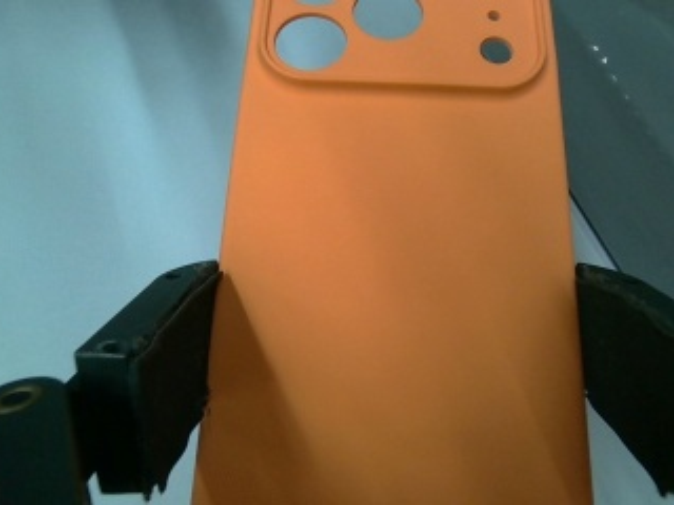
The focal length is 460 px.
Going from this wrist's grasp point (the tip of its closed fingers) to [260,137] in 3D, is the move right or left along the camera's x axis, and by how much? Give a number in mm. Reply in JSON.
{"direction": "left", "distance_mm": 26}

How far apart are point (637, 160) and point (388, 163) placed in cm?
12.7

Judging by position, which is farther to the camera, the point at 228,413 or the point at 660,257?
the point at 660,257

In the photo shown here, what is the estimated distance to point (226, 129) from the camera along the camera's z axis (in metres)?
0.18

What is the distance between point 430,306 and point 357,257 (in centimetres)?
1.6

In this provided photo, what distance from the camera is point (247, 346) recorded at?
0.266 feet

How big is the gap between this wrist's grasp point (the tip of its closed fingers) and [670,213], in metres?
0.12

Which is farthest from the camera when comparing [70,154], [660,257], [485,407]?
[70,154]

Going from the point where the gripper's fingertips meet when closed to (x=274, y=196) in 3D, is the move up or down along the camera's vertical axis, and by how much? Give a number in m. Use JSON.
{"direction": "up", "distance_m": 0.017}

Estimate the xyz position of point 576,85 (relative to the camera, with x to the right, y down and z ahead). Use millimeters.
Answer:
(93, -65, 175)

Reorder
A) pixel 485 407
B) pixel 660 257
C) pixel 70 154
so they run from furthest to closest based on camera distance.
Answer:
pixel 70 154, pixel 660 257, pixel 485 407

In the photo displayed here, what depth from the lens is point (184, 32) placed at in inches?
7.64

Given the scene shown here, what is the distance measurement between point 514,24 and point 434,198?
0.04 metres

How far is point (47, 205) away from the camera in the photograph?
0.17m

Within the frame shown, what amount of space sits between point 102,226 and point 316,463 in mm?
131

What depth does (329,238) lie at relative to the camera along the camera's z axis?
8.5 centimetres

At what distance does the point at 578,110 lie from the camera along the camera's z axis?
0.563 ft

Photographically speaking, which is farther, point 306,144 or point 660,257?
point 660,257

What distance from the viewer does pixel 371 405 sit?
0.08m

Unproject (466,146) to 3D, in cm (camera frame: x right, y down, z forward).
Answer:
(2.5, -2.0, 8.7)

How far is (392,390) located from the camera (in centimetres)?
7.7

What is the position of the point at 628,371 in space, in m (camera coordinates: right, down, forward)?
(0.045, 0.018, 0.069)

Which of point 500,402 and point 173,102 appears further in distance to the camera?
point 173,102

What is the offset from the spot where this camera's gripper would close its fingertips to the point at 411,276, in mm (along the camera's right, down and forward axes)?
(2, -2, -30)

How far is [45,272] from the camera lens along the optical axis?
0.16m

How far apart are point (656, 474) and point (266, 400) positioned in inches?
2.35

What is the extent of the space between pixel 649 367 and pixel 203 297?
70mm
